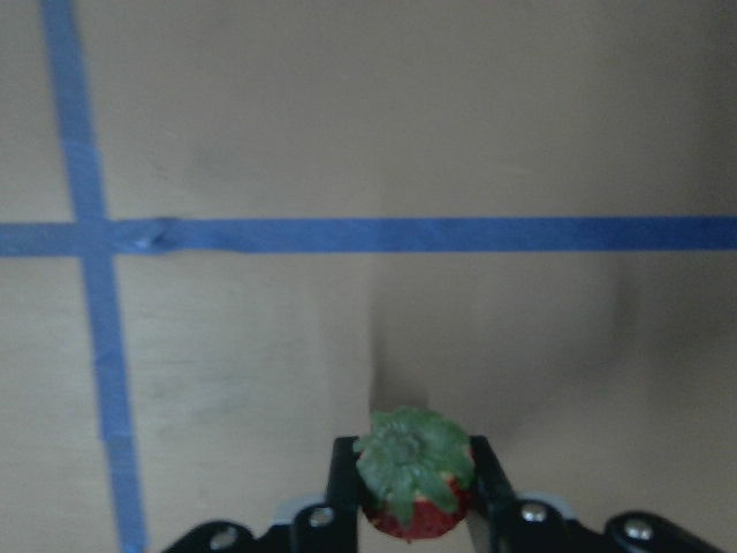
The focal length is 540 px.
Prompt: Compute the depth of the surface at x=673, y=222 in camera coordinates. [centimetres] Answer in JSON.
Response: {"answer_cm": 15.5}

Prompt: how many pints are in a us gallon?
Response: 8 pints

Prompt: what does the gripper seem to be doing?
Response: holding a strawberry

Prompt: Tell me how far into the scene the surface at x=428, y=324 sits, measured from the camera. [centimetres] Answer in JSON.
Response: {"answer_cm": 16.1}

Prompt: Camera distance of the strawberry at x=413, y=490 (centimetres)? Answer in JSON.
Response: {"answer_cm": 12.5}

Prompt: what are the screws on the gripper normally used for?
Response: they're used to hold parts together.

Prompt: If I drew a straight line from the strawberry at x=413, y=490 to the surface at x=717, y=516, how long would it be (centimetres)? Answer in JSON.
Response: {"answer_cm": 11.8}

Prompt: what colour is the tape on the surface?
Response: the tape is blue.

